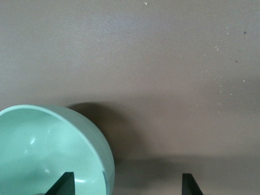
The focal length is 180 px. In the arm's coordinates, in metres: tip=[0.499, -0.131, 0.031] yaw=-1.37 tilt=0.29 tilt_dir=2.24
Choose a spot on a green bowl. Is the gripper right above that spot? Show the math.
Green bowl: at (37, 151)
Spot straight below the gripper: (140, 157)
Error right in the picture ≈ -0.126 m
Error up in the picture ≈ -0.003 m
Picture right, in the arm's axes = (cos(yaw), sin(yaw)) = (cos(-1.37), sin(-1.37)) = (0.199, -0.980)
Picture up, in the arm's axes = (-sin(yaw), cos(yaw)) = (0.980, 0.199)
Move = error right × picture right + error up × picture up = -0.126 × (0.199, -0.980) + (-0.003) × (0.980, 0.199) = (-0.028, 0.123) m
New position = tip + move = (0.499, -0.131) + (-0.028, 0.123) = (0.471, -0.008) m
Length of the move = √((-0.028)² + 0.123²) = 0.126 m
Lined up (within 0.02 m)? 0.126 ≥ 0.02, so no
